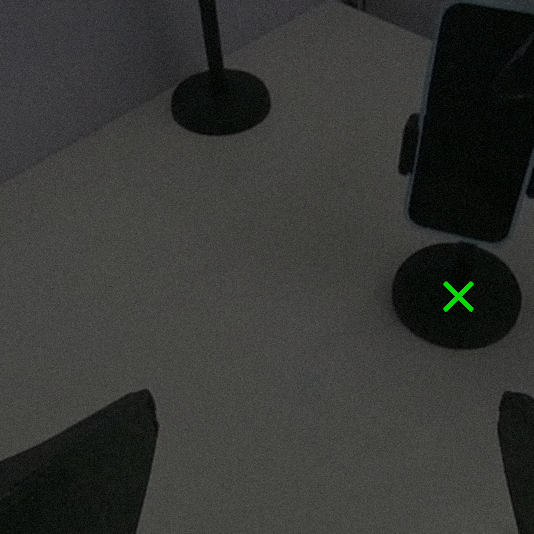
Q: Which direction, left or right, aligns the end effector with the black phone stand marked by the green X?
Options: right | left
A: right
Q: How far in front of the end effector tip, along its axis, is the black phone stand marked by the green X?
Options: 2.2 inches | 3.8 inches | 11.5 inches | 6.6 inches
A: 11.5 inches
